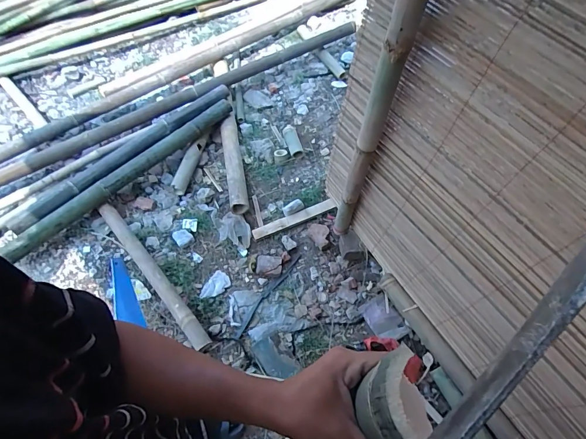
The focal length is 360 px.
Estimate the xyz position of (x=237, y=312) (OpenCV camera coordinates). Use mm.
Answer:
(-228, 378, 1463)

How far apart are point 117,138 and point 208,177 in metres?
0.51

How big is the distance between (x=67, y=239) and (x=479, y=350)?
171.9cm

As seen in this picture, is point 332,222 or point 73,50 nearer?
point 332,222

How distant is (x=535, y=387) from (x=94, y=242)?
174.6 cm

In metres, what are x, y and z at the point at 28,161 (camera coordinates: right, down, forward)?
(-1.304, -0.284, 1.770)

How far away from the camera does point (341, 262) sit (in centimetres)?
161.4

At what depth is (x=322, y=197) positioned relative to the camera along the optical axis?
5.704 feet

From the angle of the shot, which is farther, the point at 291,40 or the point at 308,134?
the point at 291,40

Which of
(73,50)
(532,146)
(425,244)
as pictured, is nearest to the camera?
(532,146)

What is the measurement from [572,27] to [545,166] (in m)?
0.27

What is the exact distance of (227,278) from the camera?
1562 mm

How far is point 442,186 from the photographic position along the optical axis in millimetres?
1040

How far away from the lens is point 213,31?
8.548ft

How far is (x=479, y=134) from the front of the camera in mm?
867

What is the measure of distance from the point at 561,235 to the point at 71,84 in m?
2.60

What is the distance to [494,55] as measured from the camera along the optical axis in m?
0.75

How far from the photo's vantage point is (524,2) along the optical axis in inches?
25.72

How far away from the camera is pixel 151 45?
247.0 centimetres

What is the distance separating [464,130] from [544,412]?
35.55 inches

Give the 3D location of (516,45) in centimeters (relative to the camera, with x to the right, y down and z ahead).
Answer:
(44.0, -34.2, 70.7)

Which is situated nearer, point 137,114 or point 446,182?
point 446,182

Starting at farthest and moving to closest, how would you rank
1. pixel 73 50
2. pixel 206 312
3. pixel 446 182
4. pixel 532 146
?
pixel 73 50
pixel 206 312
pixel 446 182
pixel 532 146
